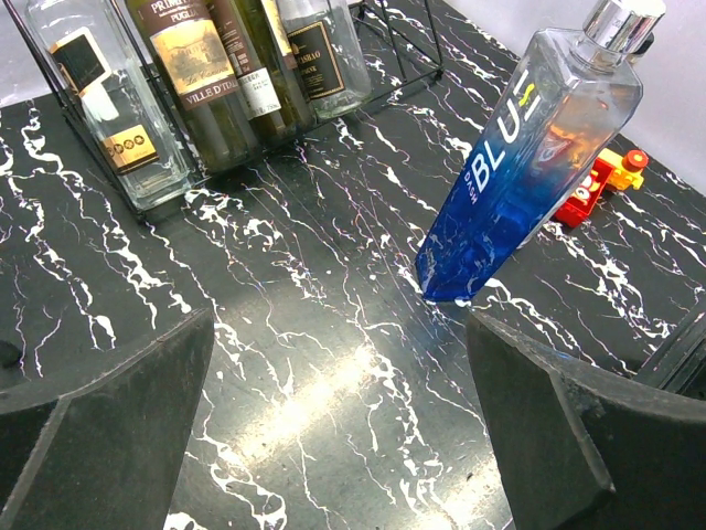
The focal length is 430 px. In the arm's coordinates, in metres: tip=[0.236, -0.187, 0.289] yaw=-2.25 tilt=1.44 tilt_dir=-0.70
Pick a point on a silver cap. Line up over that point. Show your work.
Silver cap: at (619, 24)
Spot straight below the gripper: (294, 455)
Error right in the picture ≈ 0.144 m
Error up in the picture ≈ 0.167 m
Picture right, in the arm's axes = (cos(yaw), sin(yaw)) = (cos(-2.25), sin(-2.25)) = (-0.628, -0.778)
Picture up, in the arm's axes = (-sin(yaw), cos(yaw)) = (0.778, -0.628)
Move = error right × picture right + error up × picture up = 0.144 × (-0.628, -0.778) + 0.167 × (0.778, -0.628) = (0.039, -0.217) m
Goal = tip + move = (0.236, -0.187) + (0.039, -0.217) = (0.275, -0.404) m
Length of the move = √(0.039² + (-0.217)²) = 0.220 m
Already lined up (within 0.02 m)? 0.220 ≥ 0.02, so no
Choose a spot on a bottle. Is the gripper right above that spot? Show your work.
Bottle: at (571, 94)
Spot straight below the gripper: (294, 455)
Error right in the picture ≈ 0.136 m
Error up in the picture ≈ 0.155 m
Picture right, in the arm's axes = (cos(yaw), sin(yaw)) = (cos(-2.25), sin(-2.25)) = (-0.628, -0.778)
Picture up, in the arm's axes = (-sin(yaw), cos(yaw)) = (0.778, -0.628)
Move = error right × picture right + error up × picture up = 0.136 × (-0.628, -0.778) + 0.155 × (0.778, -0.628) = (0.035, -0.203) m
Goal = tip + move = (0.236, -0.187) + (0.035, -0.203) = (0.271, -0.390) m
Length of the move = √(0.035² + (-0.203)²) = 0.206 m
Lined up (within 0.02 m)? 0.206 ≥ 0.02, so no
